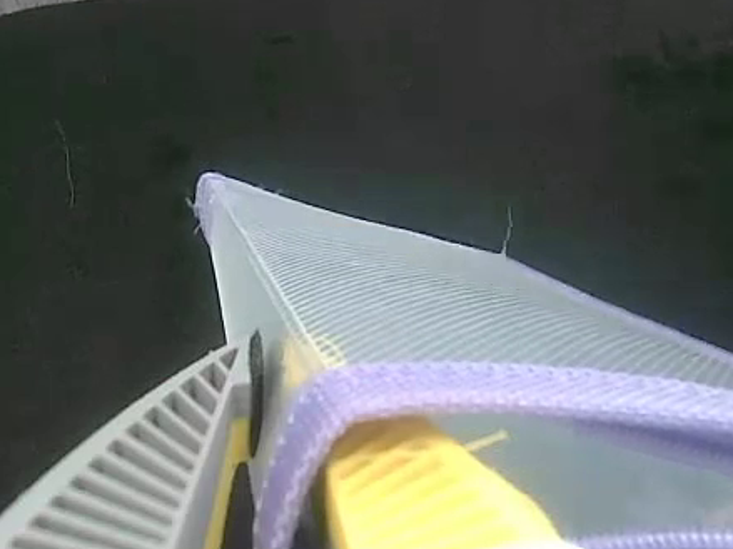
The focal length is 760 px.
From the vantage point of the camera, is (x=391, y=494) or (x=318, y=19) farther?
(x=318, y=19)

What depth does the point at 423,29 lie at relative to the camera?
351 millimetres

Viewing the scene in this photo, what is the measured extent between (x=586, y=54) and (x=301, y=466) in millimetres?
317

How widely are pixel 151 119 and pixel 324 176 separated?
0.076 metres

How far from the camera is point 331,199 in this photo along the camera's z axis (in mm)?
311

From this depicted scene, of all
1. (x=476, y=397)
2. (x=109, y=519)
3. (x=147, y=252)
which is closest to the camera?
(x=109, y=519)

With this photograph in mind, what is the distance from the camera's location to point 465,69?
0.347 meters

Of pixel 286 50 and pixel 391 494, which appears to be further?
pixel 286 50

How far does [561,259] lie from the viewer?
319 millimetres

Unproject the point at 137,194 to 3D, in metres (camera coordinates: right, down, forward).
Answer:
(-0.091, -0.032, 0.297)

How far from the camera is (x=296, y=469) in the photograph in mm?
101

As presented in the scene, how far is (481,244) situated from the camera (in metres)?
0.316

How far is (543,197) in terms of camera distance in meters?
0.330

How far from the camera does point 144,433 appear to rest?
10.0 cm

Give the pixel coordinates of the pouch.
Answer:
(493, 309)

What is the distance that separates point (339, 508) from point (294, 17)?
0.289 meters

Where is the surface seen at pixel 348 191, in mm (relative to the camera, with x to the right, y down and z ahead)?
(-8, -35, 314)
